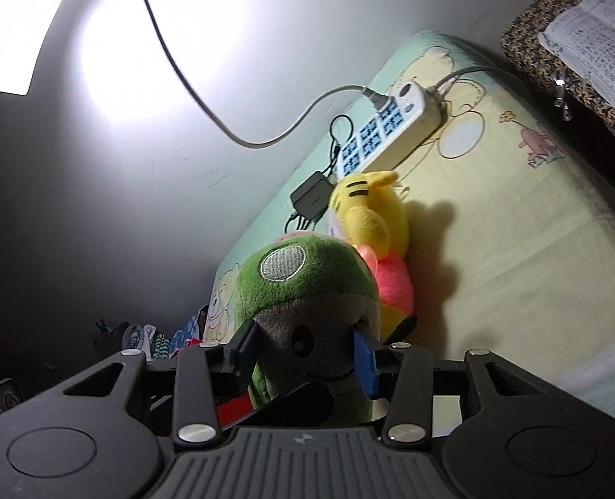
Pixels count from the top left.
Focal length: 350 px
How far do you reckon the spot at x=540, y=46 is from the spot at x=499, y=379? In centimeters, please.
~60.3 centimeters
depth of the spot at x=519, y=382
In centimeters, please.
Maybe 6.9 centimeters.
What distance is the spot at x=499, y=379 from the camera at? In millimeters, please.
About 75 millimeters.
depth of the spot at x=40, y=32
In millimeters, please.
I'd estimate 351 millimeters.
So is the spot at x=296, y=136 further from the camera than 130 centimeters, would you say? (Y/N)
N
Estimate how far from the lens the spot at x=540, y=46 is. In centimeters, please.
Roughly 42.2 centimeters.
